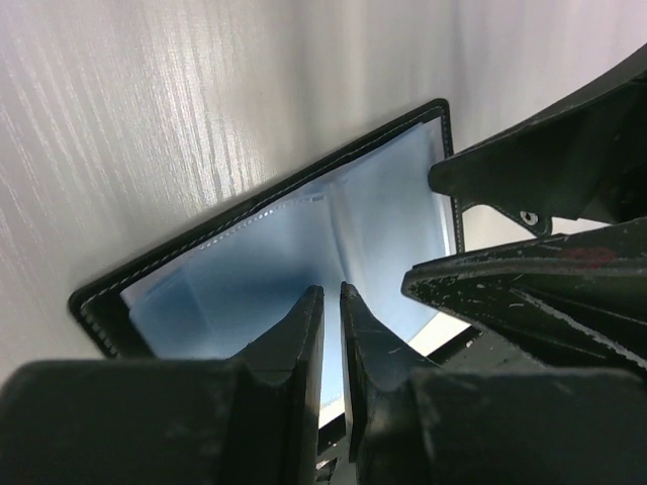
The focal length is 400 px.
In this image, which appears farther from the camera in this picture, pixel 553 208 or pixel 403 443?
pixel 553 208

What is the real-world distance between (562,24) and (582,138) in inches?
4.47

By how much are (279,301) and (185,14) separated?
9.3cm

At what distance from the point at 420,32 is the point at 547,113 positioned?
2.23 inches

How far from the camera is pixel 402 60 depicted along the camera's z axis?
150 millimetres

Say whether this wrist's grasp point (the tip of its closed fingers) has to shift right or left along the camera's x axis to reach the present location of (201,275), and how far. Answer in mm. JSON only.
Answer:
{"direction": "left", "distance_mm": 41}

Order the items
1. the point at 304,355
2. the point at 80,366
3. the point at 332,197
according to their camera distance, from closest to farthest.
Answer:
the point at 80,366
the point at 304,355
the point at 332,197

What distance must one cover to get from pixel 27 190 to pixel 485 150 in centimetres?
14.9

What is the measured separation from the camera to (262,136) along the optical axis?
0.410ft

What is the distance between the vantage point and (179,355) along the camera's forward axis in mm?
128

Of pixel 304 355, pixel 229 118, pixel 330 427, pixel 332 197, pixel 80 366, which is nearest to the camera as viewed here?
pixel 80 366

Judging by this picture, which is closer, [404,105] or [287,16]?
[287,16]

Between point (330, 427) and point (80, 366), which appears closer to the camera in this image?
point (80, 366)

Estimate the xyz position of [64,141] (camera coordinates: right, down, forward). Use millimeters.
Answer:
(-64, -25, 95)

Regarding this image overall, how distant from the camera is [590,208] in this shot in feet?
0.51

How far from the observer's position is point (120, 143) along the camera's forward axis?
0.335 ft

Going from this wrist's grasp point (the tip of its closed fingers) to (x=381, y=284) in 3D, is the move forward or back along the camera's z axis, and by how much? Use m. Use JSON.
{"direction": "forward", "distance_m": 0.024}

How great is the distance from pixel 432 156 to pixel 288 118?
7.2 cm

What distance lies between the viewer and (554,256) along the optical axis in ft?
0.33

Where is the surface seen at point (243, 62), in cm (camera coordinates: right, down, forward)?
(-2.5, -5.3, 11.5)

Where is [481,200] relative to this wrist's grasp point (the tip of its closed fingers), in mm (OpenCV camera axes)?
(65, -38, 22)

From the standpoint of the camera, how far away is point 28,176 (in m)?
0.09

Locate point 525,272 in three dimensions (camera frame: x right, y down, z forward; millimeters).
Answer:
(54, 8, 108)

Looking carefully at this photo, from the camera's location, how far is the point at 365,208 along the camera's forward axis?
15.5cm

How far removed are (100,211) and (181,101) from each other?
37mm

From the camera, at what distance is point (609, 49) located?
0.25 metres

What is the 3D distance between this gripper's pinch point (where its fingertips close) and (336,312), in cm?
1.6
